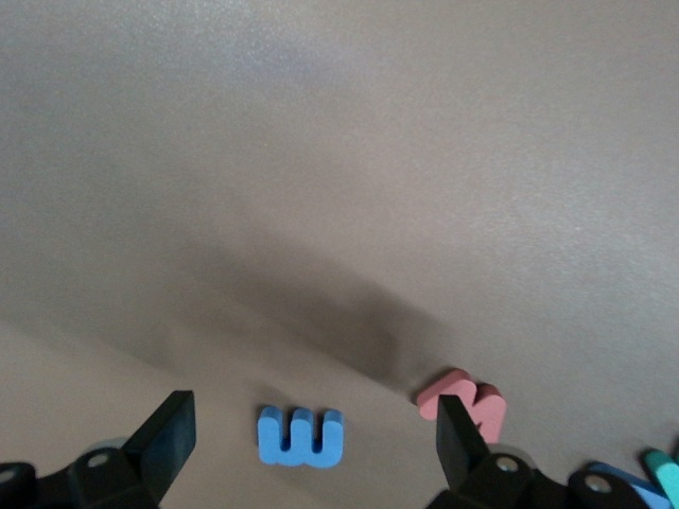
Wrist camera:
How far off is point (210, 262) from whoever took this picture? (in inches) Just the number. 6.5
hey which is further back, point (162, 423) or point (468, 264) point (468, 264)
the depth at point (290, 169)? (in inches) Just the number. 6.1
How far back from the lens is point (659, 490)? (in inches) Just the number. 6.8
